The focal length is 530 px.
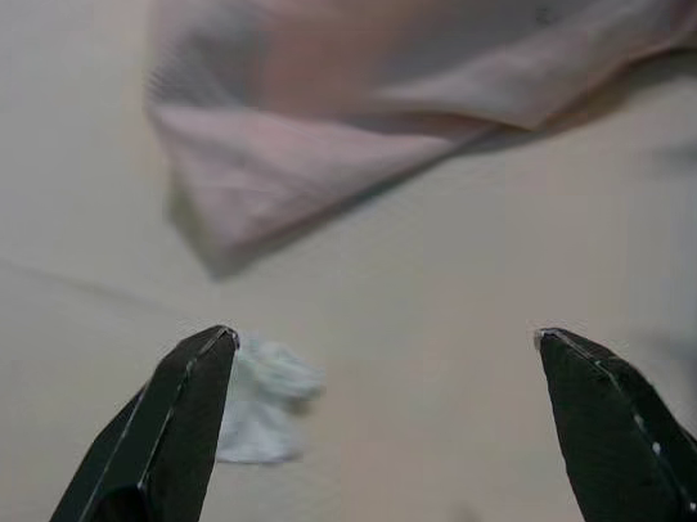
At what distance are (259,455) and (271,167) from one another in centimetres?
12.7

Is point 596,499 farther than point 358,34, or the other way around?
point 358,34

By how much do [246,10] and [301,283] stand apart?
0.12 m

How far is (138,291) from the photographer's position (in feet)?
0.88

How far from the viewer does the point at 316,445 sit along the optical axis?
211mm

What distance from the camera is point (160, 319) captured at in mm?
257

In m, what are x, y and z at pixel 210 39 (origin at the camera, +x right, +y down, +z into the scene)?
(-0.062, -0.099, 0.232)

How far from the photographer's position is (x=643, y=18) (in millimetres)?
228

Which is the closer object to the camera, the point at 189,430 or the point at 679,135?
the point at 189,430

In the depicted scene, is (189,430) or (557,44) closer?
(189,430)

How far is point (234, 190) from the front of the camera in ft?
0.81

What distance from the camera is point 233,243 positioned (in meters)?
0.25

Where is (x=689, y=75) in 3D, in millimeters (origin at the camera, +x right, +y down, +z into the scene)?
(166, -90, 253)

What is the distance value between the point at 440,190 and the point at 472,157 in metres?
0.02

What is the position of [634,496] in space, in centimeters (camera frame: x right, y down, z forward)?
(3.9, 3.3, 7.2)

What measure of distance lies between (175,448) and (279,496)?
145 mm

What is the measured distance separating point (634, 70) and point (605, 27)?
4.5cm

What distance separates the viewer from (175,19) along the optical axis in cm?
23.7

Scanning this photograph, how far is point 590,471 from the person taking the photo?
0.279ft

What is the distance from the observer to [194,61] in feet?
0.78

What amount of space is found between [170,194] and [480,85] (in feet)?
0.58
